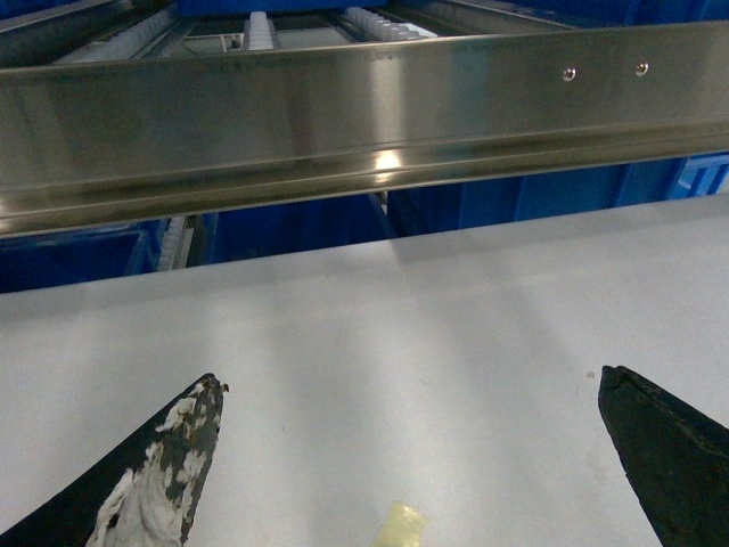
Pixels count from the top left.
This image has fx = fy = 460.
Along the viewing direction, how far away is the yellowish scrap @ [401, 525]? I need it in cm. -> It's about 25.3 cm away.
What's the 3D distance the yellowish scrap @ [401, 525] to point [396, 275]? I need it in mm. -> It's about 202 mm.
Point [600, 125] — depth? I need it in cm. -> Estimated at 35.3 cm.
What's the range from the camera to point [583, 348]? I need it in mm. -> It's roughly 347 mm from the lens.
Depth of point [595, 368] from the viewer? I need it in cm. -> 33.4 cm from the camera.
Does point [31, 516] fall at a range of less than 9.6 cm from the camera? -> yep
